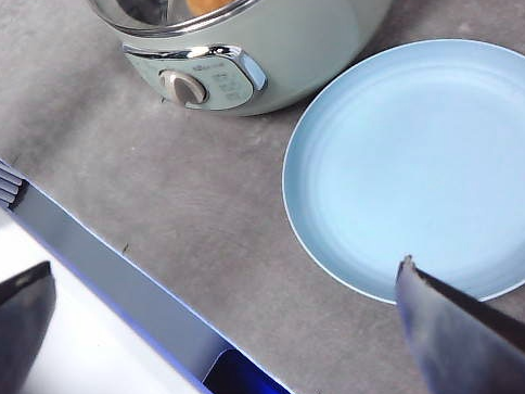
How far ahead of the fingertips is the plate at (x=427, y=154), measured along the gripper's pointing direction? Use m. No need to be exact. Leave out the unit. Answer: 0.23
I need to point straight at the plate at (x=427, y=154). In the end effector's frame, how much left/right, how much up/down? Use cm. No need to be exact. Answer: right 15, down 4
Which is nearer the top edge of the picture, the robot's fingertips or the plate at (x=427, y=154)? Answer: the plate at (x=427, y=154)
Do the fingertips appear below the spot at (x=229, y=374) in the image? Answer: no
